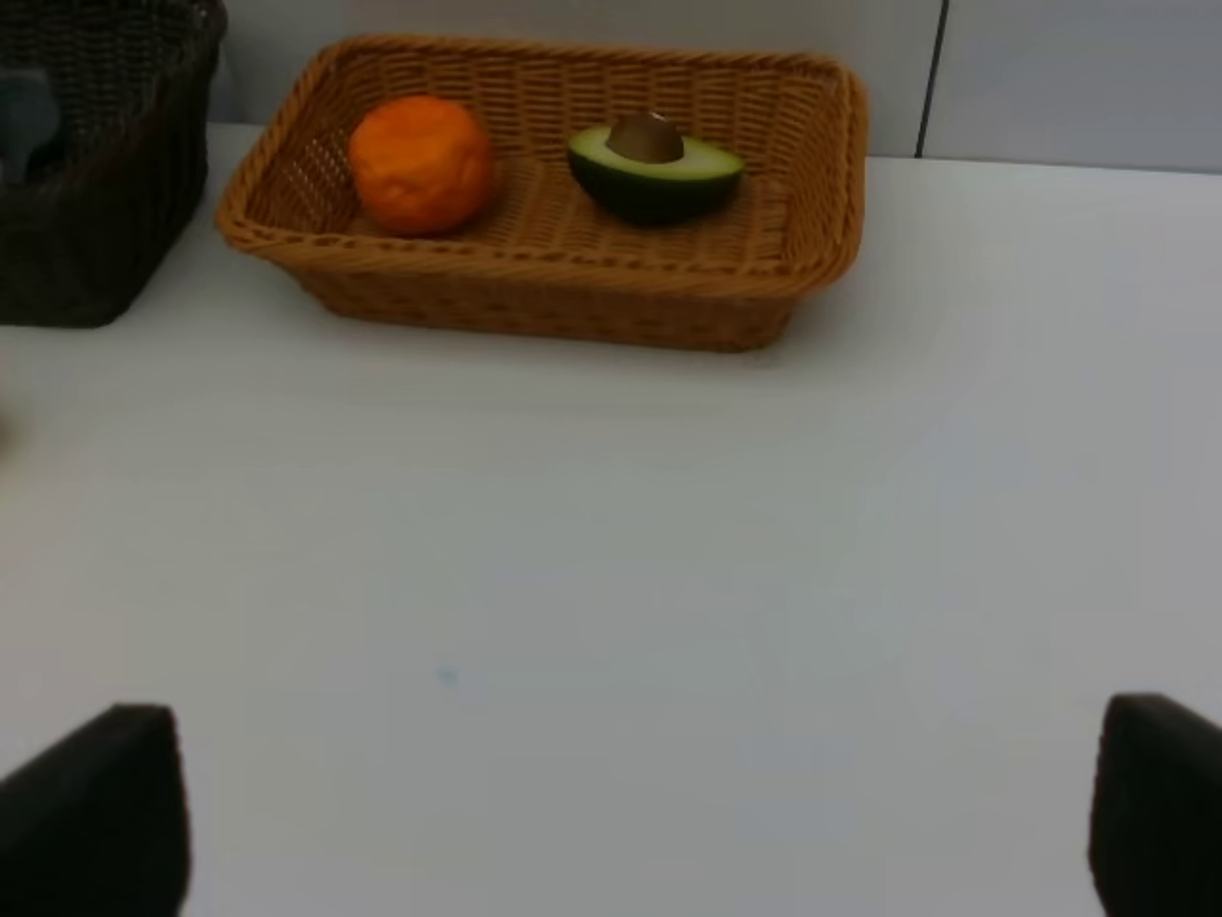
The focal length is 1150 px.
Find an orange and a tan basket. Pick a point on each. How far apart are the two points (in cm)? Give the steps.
Orange: at (422, 161), depth: about 56.3 cm
Tan basket: at (548, 266), depth: about 49.7 cm
Gap in the image plane: about 9.0 cm
Depth gap = 56.3 - 49.7 = 6.6 cm
Total distance = sqrt(gap in the image plane^2 + depth gap^2) = sqrt(9.0^2 + 6.6^2) = 11.2 cm
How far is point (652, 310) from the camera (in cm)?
52.6
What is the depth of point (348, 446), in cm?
52.2
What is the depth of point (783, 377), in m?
0.543
